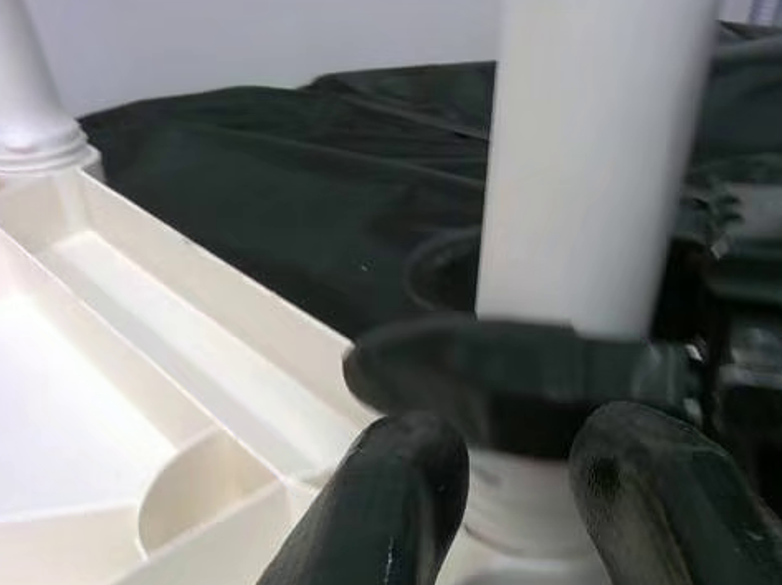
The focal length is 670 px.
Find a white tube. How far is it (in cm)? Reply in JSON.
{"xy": [604, 71], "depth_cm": 11.2}
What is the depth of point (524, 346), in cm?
11.5
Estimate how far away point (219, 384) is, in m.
0.234
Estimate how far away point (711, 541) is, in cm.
6.4
